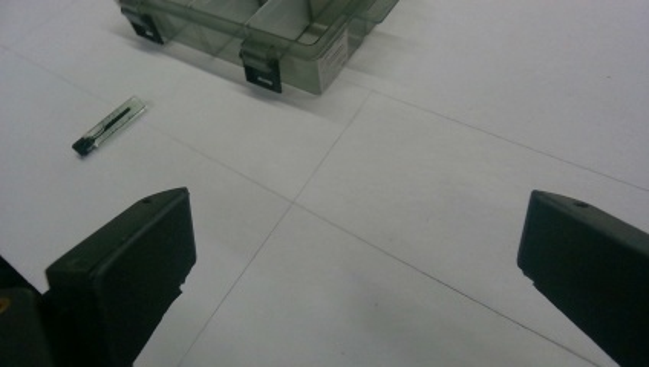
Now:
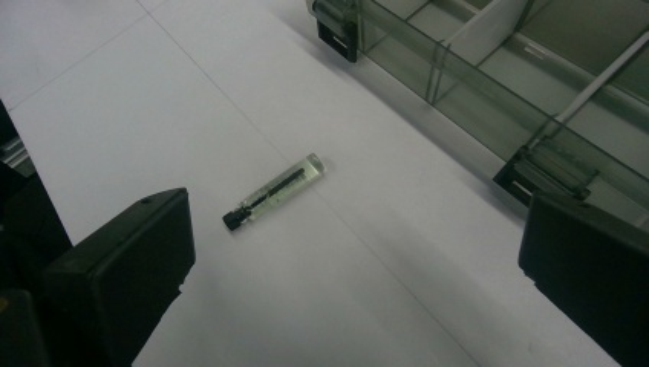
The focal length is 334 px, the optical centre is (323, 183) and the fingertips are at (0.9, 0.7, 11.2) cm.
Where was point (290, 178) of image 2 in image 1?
[121, 115]
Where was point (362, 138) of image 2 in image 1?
[171, 85]
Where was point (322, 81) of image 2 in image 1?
[143, 61]
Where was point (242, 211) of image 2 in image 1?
[86, 139]
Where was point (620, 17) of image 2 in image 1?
out of view
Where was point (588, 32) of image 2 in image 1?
out of view
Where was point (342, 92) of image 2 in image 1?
[157, 63]
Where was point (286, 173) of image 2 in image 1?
[116, 112]
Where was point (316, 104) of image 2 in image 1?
[139, 74]
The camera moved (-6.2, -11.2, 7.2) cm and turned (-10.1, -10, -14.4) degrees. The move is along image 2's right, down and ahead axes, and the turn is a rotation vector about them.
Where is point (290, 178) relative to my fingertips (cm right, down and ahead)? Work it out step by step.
In image 1: (121, 115)
Lens distortion: small
Without the rotation = (121, 115) rotated by (10.1, 10, 14.4) degrees = (213, 18)
Parallax in y = 18 - 178 = -160 px
Pixels from centre = 18 - 183 = -165 px
Depth = (focal length * move down - pixels from centre * move ahead) / parallax = (334 * (-11.2) - (-165) * 7.2) / (-160) = (-3740.8 - (-1188)) / (-160) = -2552.8 / (-160) = 16.0 cm
Right of the camera = (x - centre x) * depth / focal length = (290 - 323) * 16.0 / 334 = -1.6 cm
Down from the camera = (y - centre y) * depth / focal length = (178 - 183) * 16.0 / 334 = -0.2 cm
Offset = (right, down, depth) - fingertips = (-1.6, -0.2, 16.0) - (0.9, 0.7, 11.2) = (-2.5, -0.9, 4.8) cm
If I closed now, would that point be between the fingertips? no
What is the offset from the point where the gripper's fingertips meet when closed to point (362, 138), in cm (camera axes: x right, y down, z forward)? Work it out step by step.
In image 1: (171, 85)
Lens distortion: small
Without the rotation = (171, 85) rotated by (10.1, 10, 14.4) degrees = (264, -4)
Parallax in y = -4 - 138 = -142 px
Pixels from centre = -4 - 183 = -187 px
Depth = (focal length * move down - pixels from centre * move ahead) / parallax = (334 * (-11.2) - (-187) * 7.2) / (-142) = (-3740.8 - (-1346.4)) / (-142) = -2394.4 / (-142) = 16.9 cm
Right of the camera = (x - centre x) * depth / focal length = (362 - 323) * 16.9 / 334 = 2.0 cm
Down from the camera = (y - centre y) * depth / focal length = (138 - 183) * 16.9 / 334 = -2.3 cm
Offset = (right, down, depth) - fingertips = (2.0, -2.3, 16.9) - (0.9, 0.7, 11.2) = (1.1, -3.0, 5.7) cm
If I closed now, would that point be between the fingertips? no
